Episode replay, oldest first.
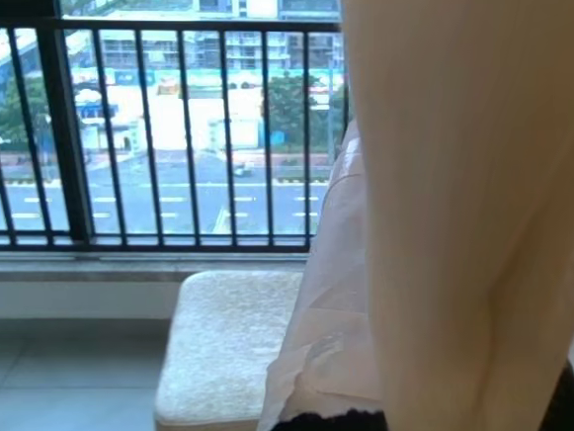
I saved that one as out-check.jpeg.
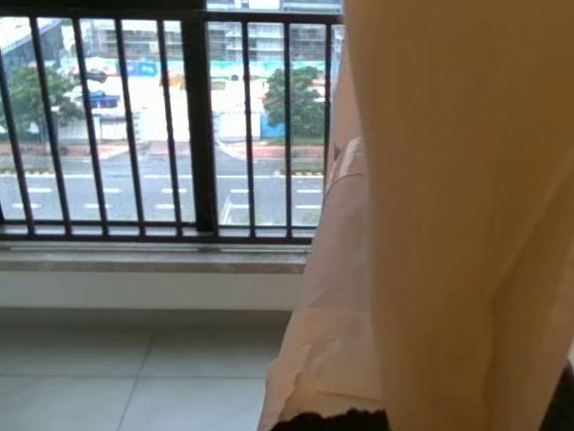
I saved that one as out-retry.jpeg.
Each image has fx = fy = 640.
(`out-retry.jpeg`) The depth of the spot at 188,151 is 2.1 m.
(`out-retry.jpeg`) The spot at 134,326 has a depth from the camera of 2.2 m.
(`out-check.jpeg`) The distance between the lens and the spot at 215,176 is 2.1 m.
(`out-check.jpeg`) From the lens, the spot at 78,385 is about 2.0 m away.
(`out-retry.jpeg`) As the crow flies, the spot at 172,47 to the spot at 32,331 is 1.0 m.
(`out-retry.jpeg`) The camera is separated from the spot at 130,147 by 2.1 m.
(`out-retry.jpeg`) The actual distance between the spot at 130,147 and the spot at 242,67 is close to 0.5 m.
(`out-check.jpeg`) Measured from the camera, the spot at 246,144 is 2.1 m away.
